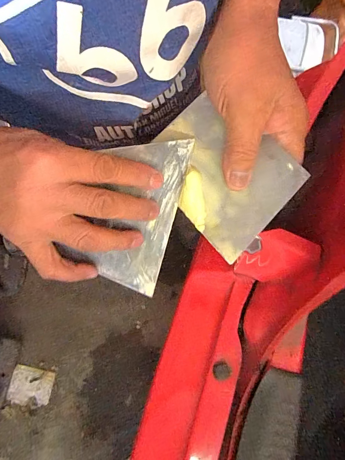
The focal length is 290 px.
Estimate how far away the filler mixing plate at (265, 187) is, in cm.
22.9
